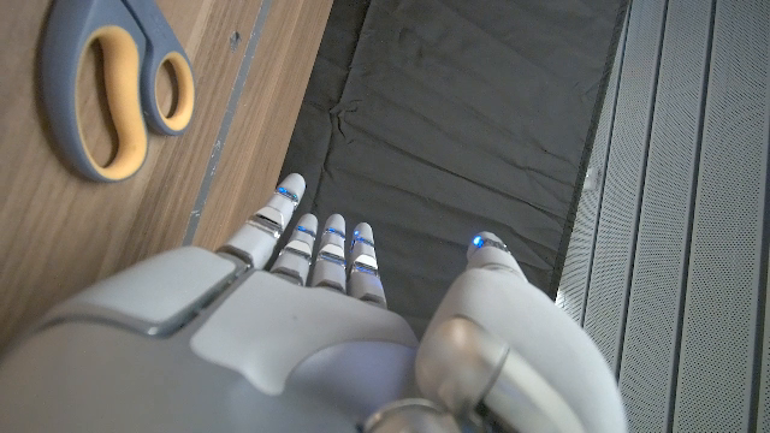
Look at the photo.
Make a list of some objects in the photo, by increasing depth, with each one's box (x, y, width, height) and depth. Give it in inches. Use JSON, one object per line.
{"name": "gray and orange scissors", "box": [41, 0, 154, 182], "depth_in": 4.8}
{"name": "black cloth", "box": [283, 0, 341, 332], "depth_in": 28.7}

